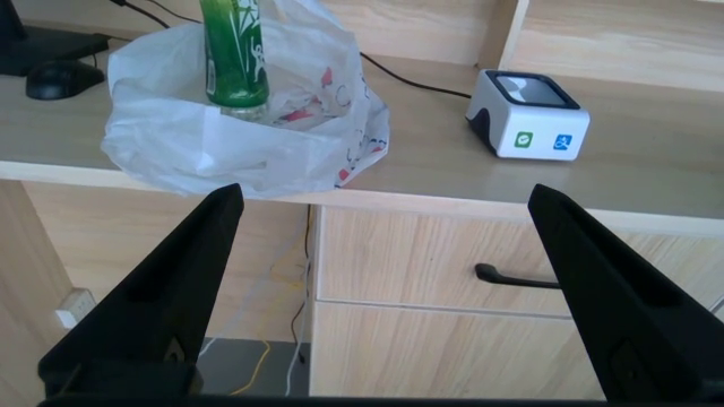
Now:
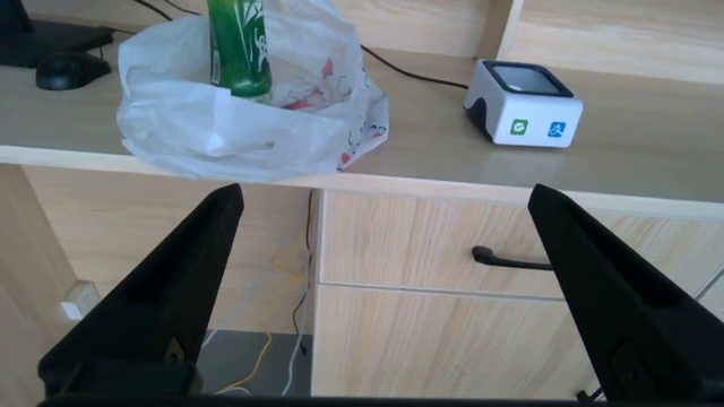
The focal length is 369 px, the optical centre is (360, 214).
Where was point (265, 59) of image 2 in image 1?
[262, 69]
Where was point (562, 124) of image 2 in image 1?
[568, 137]
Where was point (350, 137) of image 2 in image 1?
[348, 153]
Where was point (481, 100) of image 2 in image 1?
[484, 110]
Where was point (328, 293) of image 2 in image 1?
[326, 309]
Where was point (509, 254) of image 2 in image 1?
[513, 272]
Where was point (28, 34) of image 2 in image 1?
[21, 41]
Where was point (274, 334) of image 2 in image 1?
[272, 342]
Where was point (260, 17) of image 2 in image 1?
[257, 25]
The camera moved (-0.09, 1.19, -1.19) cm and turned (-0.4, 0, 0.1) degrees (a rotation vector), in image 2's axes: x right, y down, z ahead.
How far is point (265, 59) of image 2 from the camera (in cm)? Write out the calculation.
In image 1: (262, 69)
Lens distortion: small
Corrected for the turn = (262, 69) rotated by (0.4, 0, -0.1) degrees = (261, 66)
Parallax in y = 66 − 59 = 7 px, too small to triangulate
Estimated depth ≈ 40.3 cm
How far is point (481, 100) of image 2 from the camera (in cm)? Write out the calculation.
In image 1: (484, 110)
Lens distortion: small
Corrected for the turn = (484, 110) rotated by (0.4, 0, -0.1) degrees = (484, 107)
Parallax in y = 107 − 100 = 7 px, too small to triangulate
Estimated depth ≈ 42.8 cm
